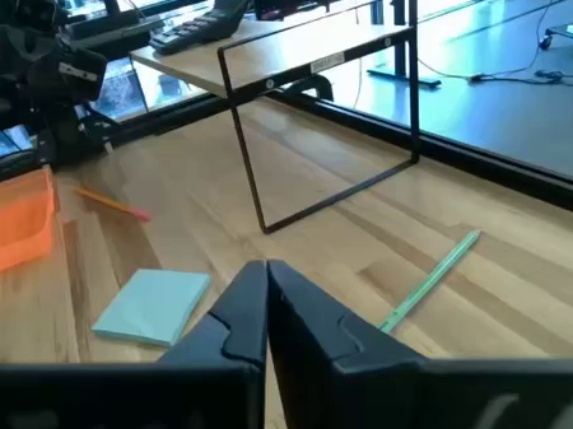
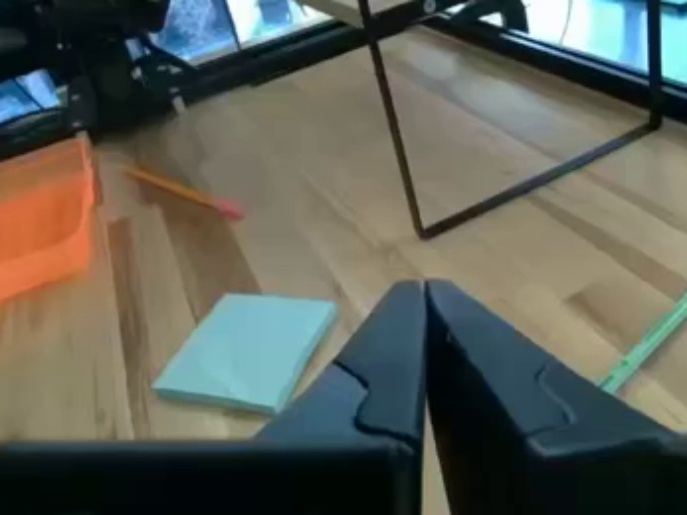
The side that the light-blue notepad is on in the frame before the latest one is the left.
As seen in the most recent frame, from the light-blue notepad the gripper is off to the right.
